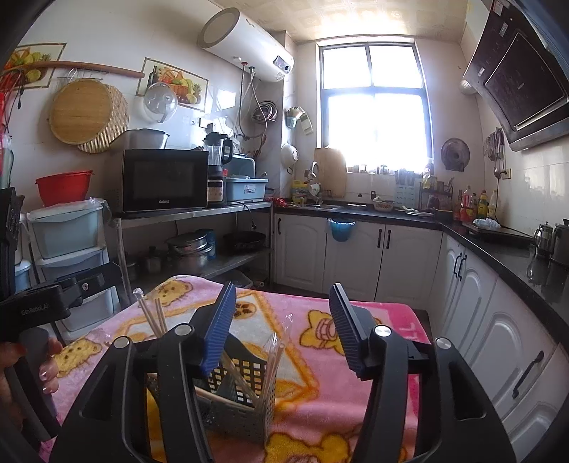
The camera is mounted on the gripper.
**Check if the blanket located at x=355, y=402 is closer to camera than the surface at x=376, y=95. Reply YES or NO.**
YES

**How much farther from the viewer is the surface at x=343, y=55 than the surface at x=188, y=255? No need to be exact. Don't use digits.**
seven hundred fifty-five millimetres

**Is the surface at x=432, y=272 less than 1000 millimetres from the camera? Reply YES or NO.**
NO

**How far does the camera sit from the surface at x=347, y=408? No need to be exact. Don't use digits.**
two hundred forty-seven millimetres

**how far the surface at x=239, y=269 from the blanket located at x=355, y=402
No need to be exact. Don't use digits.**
one thousand four hundred thirty-one millimetres

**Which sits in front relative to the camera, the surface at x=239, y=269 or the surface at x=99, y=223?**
the surface at x=99, y=223

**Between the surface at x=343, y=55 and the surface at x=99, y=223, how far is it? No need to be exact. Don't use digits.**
two thousand seven hundred one millimetres

